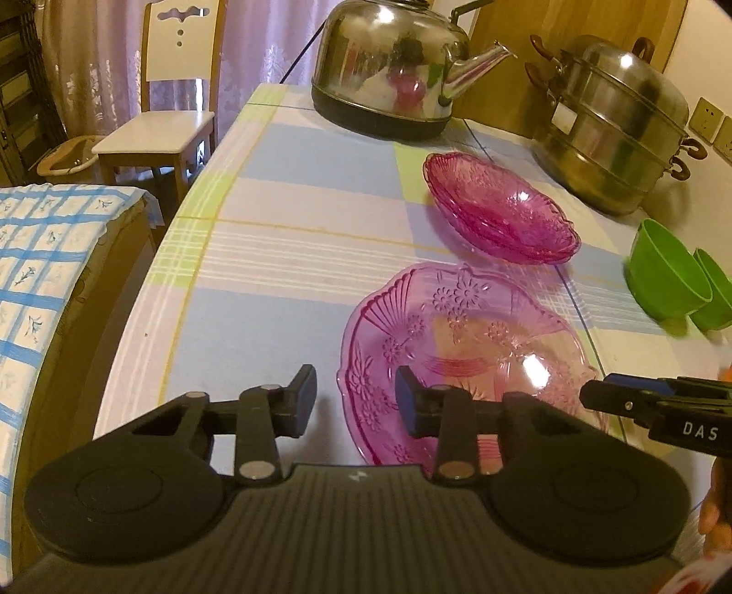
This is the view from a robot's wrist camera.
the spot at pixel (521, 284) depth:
29.0 centimetres
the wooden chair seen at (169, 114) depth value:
111.1 centimetres
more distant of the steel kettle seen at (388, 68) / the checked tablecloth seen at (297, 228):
the steel kettle
